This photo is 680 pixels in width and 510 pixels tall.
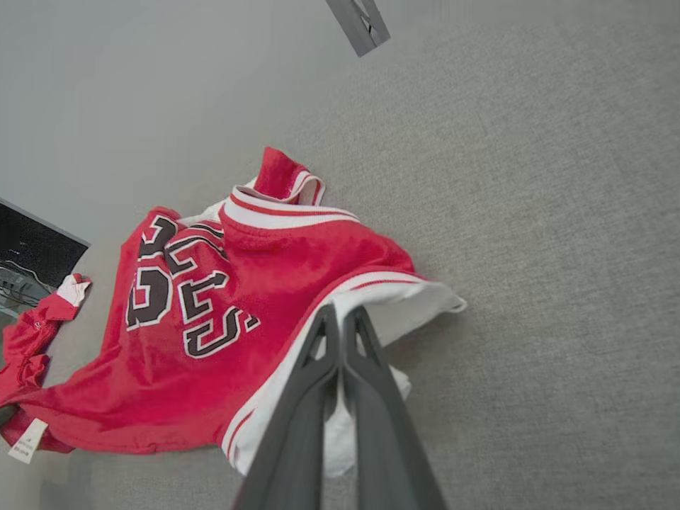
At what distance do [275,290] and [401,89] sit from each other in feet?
0.694

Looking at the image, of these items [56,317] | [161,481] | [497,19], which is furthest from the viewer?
[56,317]

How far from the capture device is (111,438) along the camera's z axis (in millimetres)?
239

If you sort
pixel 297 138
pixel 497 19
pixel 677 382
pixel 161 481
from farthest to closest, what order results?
pixel 297 138 → pixel 497 19 → pixel 161 481 → pixel 677 382

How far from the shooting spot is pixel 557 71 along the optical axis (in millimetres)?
218

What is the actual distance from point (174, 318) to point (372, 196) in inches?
6.27

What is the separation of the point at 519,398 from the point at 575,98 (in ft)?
0.553

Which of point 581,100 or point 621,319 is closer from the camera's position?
point 621,319

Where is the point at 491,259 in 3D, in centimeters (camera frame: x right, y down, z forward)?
(7.7, 0.2, 17.8)

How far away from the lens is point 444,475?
0.146 metres

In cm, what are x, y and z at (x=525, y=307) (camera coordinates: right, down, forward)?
(8.6, 2.4, 16.0)

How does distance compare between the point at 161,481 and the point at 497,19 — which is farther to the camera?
the point at 497,19

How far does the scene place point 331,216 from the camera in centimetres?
19.4

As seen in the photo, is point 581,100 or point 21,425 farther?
point 21,425

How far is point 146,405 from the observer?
24.8 cm

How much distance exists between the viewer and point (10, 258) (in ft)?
4.934

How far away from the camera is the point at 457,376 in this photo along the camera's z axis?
6.36 inches

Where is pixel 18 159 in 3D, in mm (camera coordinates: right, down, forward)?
(-771, -231, 824)

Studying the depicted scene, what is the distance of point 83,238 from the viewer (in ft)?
3.382

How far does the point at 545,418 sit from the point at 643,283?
0.224 feet

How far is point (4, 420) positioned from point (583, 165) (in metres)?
0.454

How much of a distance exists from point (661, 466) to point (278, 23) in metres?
0.733

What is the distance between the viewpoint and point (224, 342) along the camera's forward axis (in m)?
0.225
